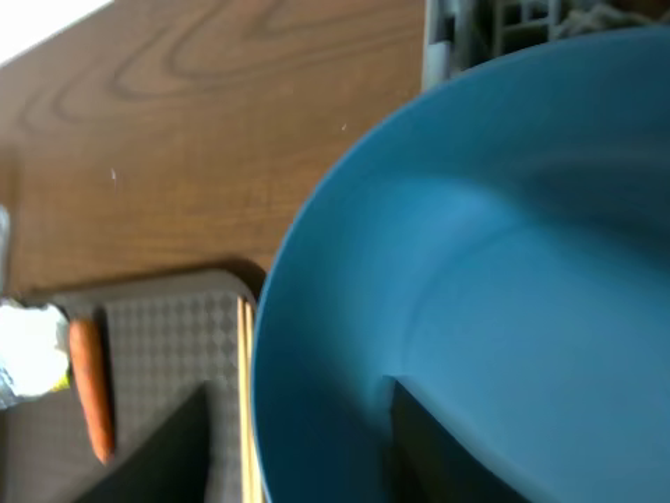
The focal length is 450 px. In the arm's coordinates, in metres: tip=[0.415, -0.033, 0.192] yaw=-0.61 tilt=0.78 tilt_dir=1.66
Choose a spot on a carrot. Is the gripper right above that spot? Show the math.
Carrot: pixel (84, 337)
Spot straight below the gripper: (477, 351)
Offset right in the picture ≈ -0.347 m
Offset up in the picture ≈ -0.002 m
Picture right, in the arm's axes = (cos(yaw), sin(yaw)) = (cos(-0.61), sin(-0.61)) = (0.820, -0.573)
Picture up, in the arm's axes = (-sin(yaw), cos(yaw)) = (0.573, 0.820)
Move = offset right × picture right + offset up × picture up = -0.347 × (0.820, -0.573) + (-0.002) × (0.573, 0.820) = (-0.286, 0.197) m
Target = tip + move = (0.415, -0.033) + (-0.286, 0.197) = (0.129, 0.164) m
Distance to move = √((-0.286)² + 0.197²) = 0.347 m
Lined up (within 0.02 m)? 0.347 ≥ 0.02, so no
